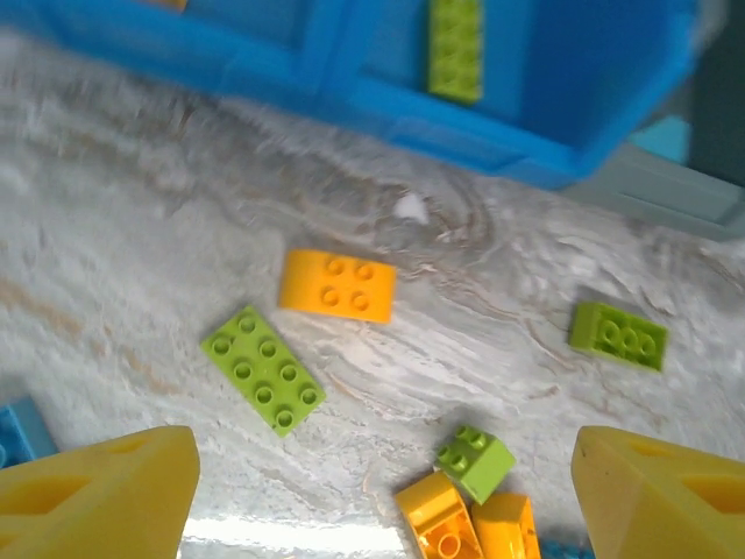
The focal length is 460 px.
[request] Along the tool's pointing axis, how far past the tip is the orange brick at (321, 282)?
(1) 5.6in (2) 12.0in
[reply] (1) 5.6in
[request] Along the approach vector, what's the offset from the TCP to the blue bin at (577, 69)?
(1) 8.8in (2) 16.9in (3) 32.6in (4) 62.6in
[reply] (1) 8.8in
[request] Before approaching the blue bin at (577, 69), how far must I move horizontally and vertically to be lined up?
(1) 4.4in to the left, 2.7in up (2) 4.4in to the left, 2.7in down (3) 4.4in to the right, 2.7in down (4) 4.4in to the right, 2.7in up
[reply] (4) 4.4in to the right, 2.7in up
[request] How far away along the pointing direction is the lime green brick at (247, 349) from the gripper fingertips?
(1) 2.7in (2) 4.8in
[reply] (2) 4.8in
[request] Would lining up on the orange brick at (321, 282) mean heading right?
(1) Yes (2) No
[reply] (2) No
[request] How far must I translate sideways so my jaws align with the lime green brick at (247, 349)?
(1) 2.7in to the right (2) 2.7in to the left
[reply] (2) 2.7in to the left
